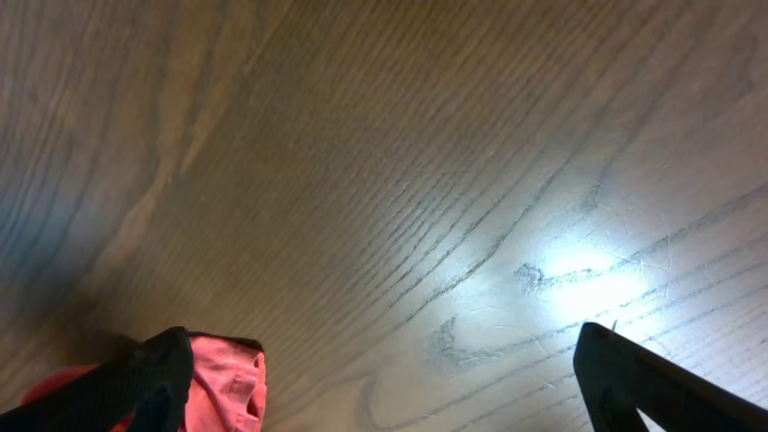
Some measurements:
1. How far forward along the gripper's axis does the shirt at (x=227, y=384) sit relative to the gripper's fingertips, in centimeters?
14 centimeters
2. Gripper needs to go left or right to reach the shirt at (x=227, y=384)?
Left
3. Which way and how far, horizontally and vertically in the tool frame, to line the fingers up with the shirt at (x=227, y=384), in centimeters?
12 centimeters left / 17 centimeters down
